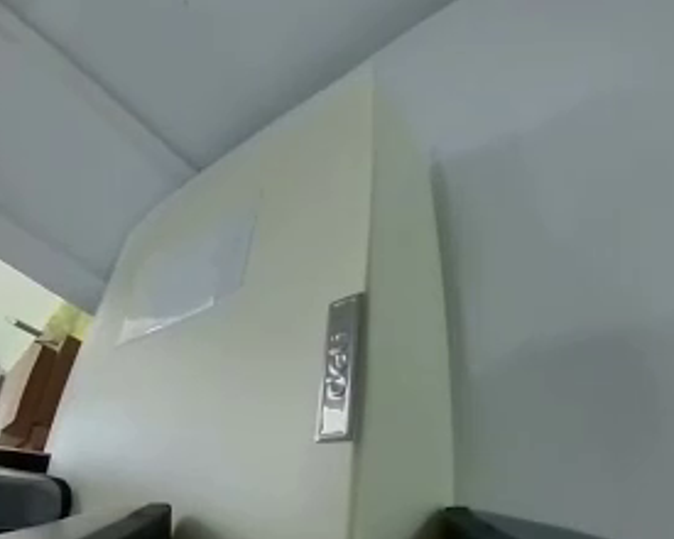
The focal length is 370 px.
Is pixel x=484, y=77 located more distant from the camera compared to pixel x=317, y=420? Yep.
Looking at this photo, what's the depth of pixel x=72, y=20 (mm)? 390 mm.
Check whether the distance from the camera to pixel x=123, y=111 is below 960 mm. Yep.
